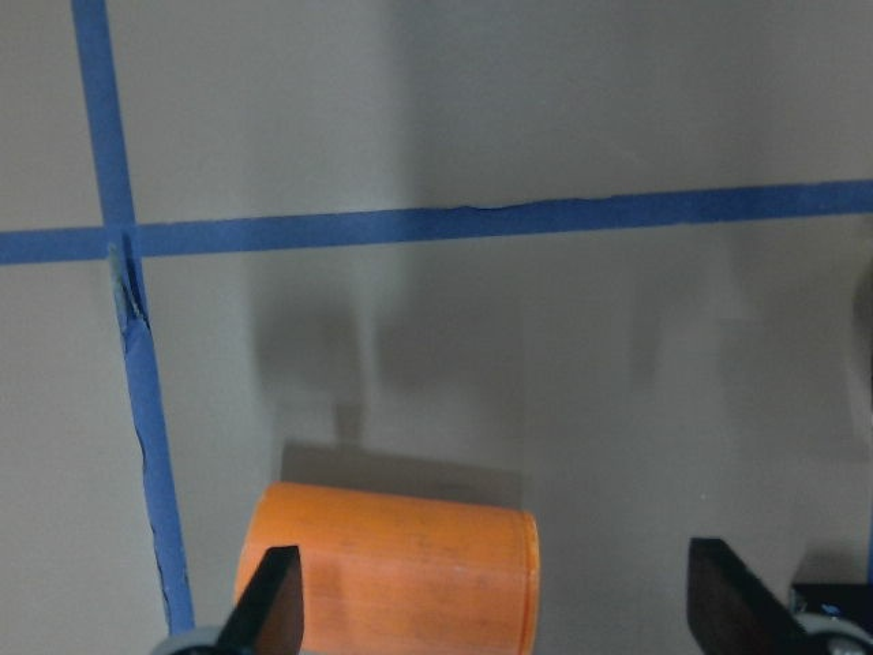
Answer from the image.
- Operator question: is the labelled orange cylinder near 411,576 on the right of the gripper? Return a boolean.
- false
